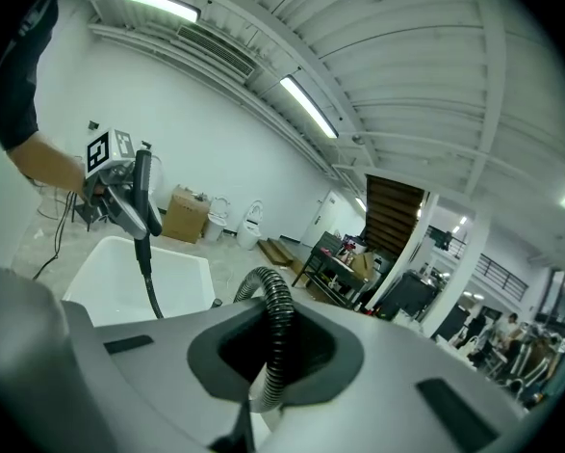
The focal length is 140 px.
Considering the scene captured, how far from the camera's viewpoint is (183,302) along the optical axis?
870 millimetres

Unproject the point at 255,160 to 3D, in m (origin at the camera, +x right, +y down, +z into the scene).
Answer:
(-0.558, -1.373, 2.842)

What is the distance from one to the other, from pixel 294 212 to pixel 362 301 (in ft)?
8.815

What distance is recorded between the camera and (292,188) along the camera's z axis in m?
3.616

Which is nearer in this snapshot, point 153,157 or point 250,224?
point 153,157

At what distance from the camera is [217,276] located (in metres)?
1.757

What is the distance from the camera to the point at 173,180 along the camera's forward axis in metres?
2.182

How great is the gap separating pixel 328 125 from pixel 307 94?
54.4 centimetres

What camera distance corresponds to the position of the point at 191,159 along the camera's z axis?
220.1 cm

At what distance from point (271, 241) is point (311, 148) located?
2430 mm

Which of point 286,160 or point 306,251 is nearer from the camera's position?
point 286,160

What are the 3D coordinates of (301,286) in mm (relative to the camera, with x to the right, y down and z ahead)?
(374, 1166, 2679)

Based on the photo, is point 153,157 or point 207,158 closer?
point 153,157

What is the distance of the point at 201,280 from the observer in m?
0.813

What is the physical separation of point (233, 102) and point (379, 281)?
4.469 m

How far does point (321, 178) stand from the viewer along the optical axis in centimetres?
399.6

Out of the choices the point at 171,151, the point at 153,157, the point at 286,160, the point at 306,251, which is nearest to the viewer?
the point at 153,157

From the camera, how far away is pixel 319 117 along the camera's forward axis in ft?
5.570

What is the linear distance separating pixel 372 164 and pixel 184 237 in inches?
136.37

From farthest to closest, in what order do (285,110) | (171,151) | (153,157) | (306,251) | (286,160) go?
(306,251) > (286,160) > (285,110) > (171,151) > (153,157)

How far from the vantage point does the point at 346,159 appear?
109.62 inches

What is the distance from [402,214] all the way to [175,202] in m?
4.293

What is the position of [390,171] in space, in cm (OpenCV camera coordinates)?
(194.2, -99.9, 218.2)
